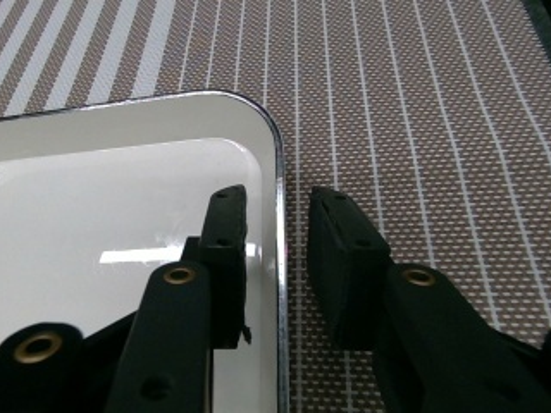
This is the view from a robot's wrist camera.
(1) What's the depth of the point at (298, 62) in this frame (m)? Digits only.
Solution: 0.158
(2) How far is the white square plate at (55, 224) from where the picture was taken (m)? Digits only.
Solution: 0.135
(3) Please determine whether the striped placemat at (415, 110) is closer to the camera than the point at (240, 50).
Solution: Yes
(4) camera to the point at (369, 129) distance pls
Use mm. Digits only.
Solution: 136
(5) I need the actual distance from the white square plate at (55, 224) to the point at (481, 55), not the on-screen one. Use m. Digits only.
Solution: 0.172
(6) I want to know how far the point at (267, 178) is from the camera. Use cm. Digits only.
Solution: 12.6
